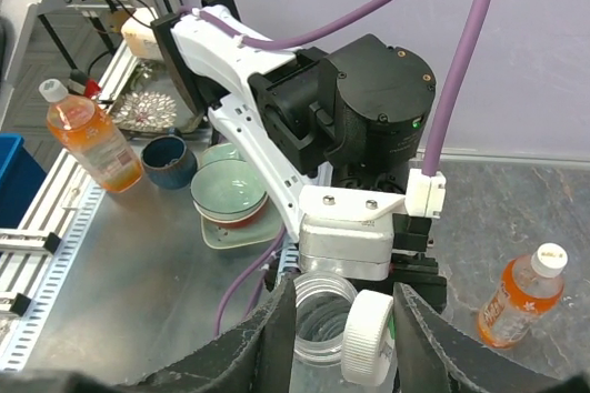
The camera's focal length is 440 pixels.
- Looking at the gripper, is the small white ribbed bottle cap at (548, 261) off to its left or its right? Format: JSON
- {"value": "right"}
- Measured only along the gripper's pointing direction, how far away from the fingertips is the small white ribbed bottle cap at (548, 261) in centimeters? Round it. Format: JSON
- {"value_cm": 17}
